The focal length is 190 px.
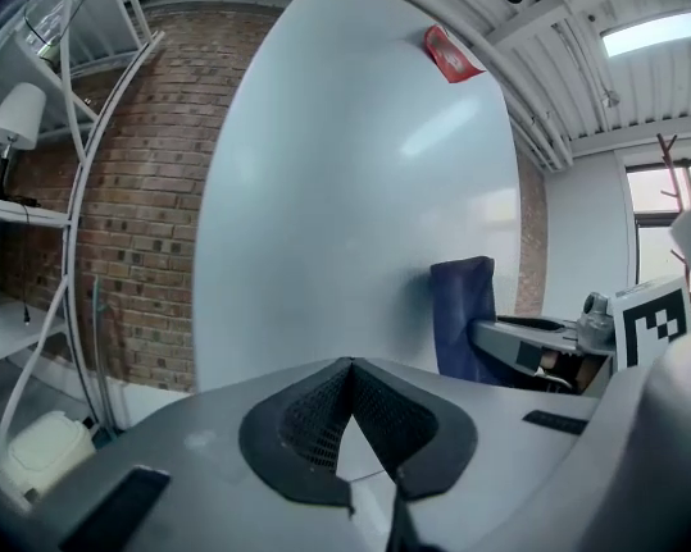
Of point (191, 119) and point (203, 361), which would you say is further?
point (191, 119)

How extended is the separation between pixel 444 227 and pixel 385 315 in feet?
0.423

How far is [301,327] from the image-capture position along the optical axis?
162 mm

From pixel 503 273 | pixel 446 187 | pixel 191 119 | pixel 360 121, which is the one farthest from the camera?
pixel 191 119

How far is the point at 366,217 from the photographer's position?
175mm

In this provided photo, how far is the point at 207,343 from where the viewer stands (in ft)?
0.440

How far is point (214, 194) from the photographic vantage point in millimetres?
126

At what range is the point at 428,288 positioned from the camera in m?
0.215

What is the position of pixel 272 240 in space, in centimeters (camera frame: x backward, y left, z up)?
(-14.7, 5.8, 2.8)

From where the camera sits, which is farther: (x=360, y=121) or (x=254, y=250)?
(x=360, y=121)

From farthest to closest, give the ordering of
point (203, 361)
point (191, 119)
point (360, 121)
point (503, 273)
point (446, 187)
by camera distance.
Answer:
point (191, 119)
point (503, 273)
point (446, 187)
point (360, 121)
point (203, 361)

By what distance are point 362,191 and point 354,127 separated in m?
0.068

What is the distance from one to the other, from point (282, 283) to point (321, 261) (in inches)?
1.44

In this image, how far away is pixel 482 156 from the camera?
24.5cm

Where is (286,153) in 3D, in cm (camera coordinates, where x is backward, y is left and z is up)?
(-14.2, 5.0, 10.3)

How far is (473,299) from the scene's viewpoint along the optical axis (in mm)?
172

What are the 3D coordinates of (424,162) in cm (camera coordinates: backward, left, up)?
(-19.7, -9.4, 13.4)

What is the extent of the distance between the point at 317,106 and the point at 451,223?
0.202m

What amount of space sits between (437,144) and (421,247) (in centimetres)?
14.2

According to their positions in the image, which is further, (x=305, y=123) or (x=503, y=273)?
(x=503, y=273)

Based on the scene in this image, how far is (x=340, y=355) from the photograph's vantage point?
0.178 m

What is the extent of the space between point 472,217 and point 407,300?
16.2cm

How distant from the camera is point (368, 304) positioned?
0.184 m
